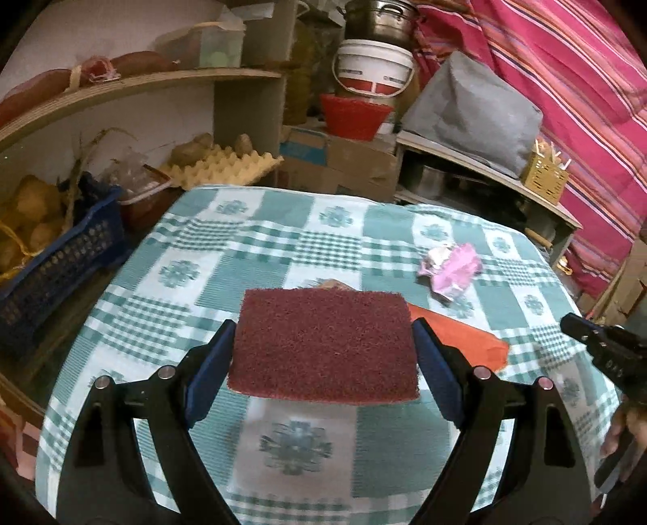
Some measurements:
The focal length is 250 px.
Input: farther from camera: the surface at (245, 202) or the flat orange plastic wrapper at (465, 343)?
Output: That would be the surface at (245, 202).
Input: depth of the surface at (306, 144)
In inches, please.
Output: Depth: 27.0 inches.
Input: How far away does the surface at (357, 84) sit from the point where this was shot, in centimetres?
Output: Close to 74.4 centimetres.
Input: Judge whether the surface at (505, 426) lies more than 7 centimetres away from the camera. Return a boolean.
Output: True
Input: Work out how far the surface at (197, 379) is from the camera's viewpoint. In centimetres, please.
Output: Roughly 6.7 centimetres.
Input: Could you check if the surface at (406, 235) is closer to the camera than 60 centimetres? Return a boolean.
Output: True
